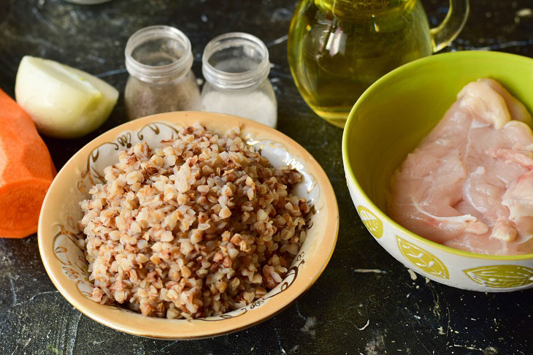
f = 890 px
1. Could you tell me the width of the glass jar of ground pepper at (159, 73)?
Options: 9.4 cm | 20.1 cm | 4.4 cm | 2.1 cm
4.4 cm
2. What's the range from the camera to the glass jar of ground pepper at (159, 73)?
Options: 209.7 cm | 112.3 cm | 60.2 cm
60.2 cm
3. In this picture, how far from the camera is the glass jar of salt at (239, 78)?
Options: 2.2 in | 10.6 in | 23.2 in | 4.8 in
23.2 in
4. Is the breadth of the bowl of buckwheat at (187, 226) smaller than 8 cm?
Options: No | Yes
No
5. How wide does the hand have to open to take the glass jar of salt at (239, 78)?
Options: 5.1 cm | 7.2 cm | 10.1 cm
5.1 cm
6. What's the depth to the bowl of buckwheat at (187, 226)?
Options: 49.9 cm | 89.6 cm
49.9 cm
